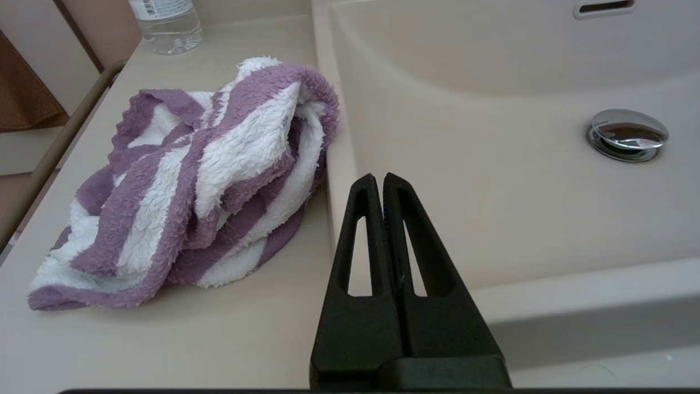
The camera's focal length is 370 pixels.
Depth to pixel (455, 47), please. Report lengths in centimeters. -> 39.6 centimeters, roughly.
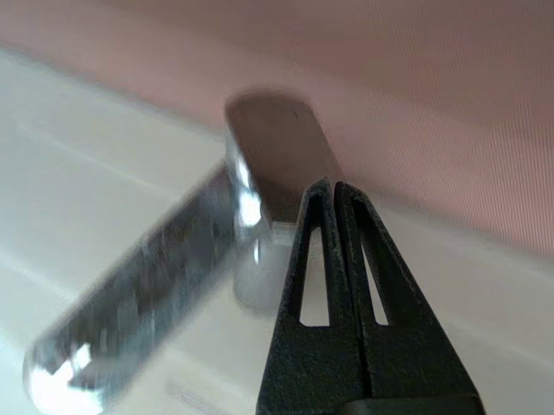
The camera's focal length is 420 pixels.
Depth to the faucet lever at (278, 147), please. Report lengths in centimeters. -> 16.4 centimeters, roughly.
